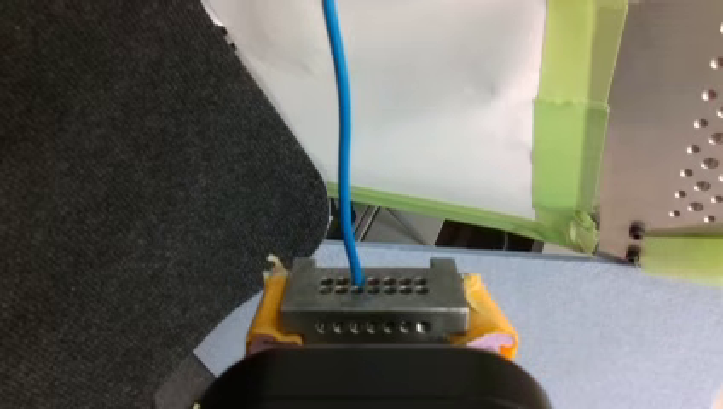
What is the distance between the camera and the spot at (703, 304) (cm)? about 41.3cm
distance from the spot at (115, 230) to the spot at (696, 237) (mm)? about 427mm
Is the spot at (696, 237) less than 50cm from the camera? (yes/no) yes
